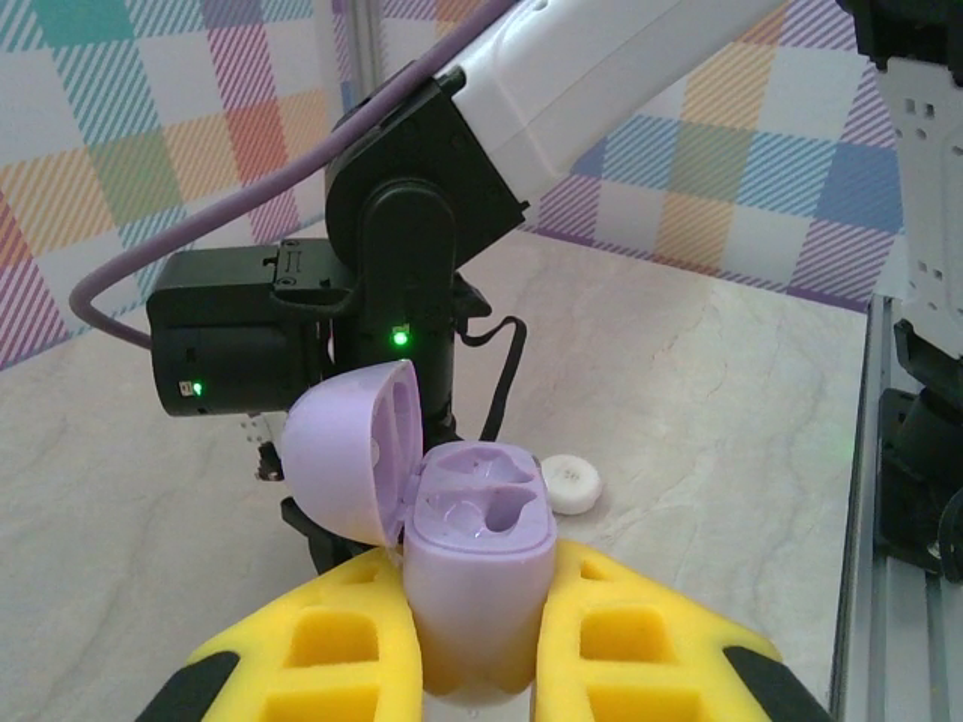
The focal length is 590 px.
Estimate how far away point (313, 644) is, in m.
0.069
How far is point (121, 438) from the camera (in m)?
0.481
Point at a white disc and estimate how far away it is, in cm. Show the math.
Location: (574, 482)
Opposite edges: (566, 454), (580, 511)
Apparent span = sqrt((580 - 566)**2 + (511 - 454)**2) = 59 px
Actual span ~ 4.4 cm
Depth = focal length * actual span / apparent span = 590 * 4.4 / 59 = 44.0 cm
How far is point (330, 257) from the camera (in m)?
0.251
